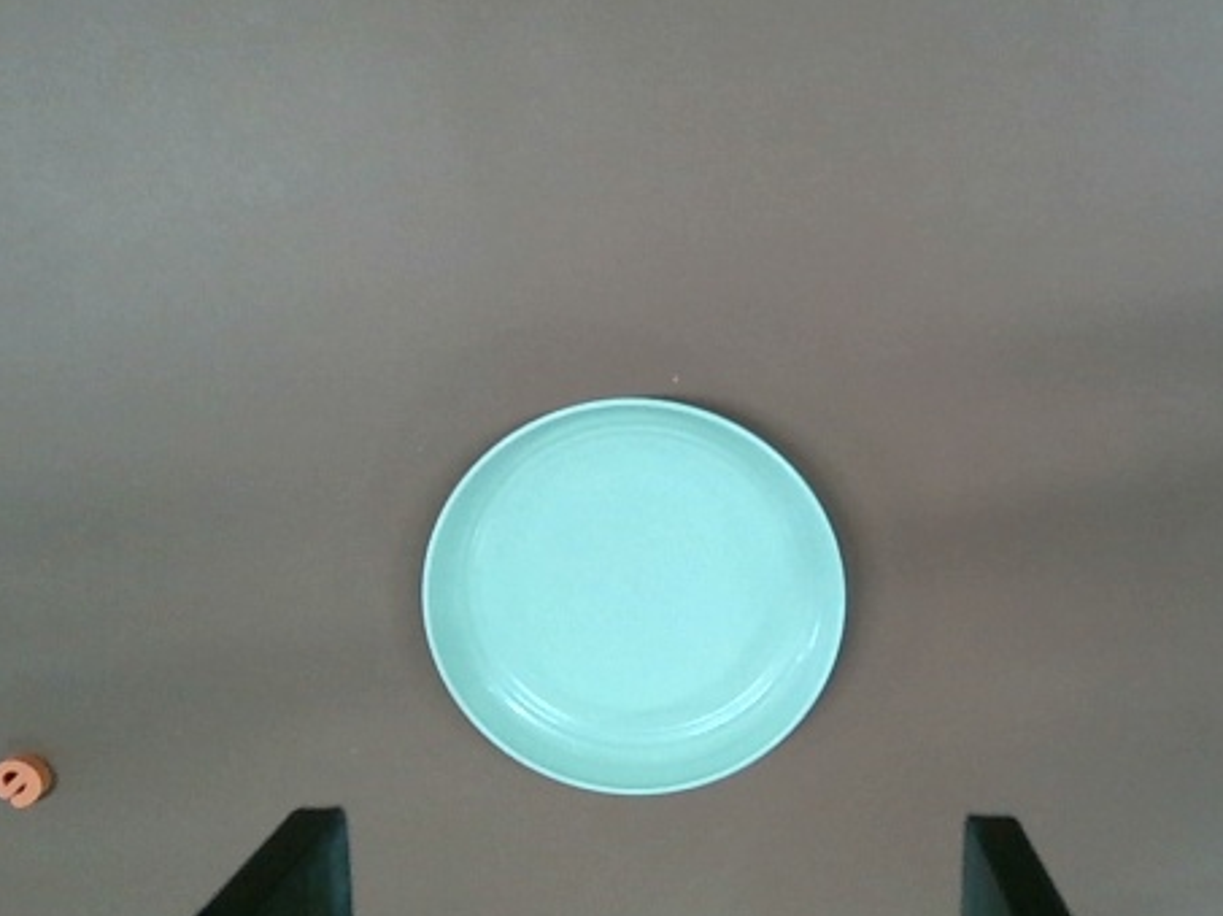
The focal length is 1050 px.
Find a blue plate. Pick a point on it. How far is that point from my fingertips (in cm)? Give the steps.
Where the fingertips would meet: pixel (667, 838), depth: about 16.4 cm
Blue plate: pixel (635, 601), depth: about 50.6 cm
Forward = object depth - fingertip depth = 50.6 - 16.4 = 34.2 cm
Right of the fingertips: about -3.8 cm
Down from the fingertips: about 0.9 cm
Total distance = sqrt(forward^2 + right^2 + down^2) = sqrt(34.2^2 + (-3.8)^2 + 0.9^2) = 34.4 cm
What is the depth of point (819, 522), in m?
0.480
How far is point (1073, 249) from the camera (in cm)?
47.3
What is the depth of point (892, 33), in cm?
45.1
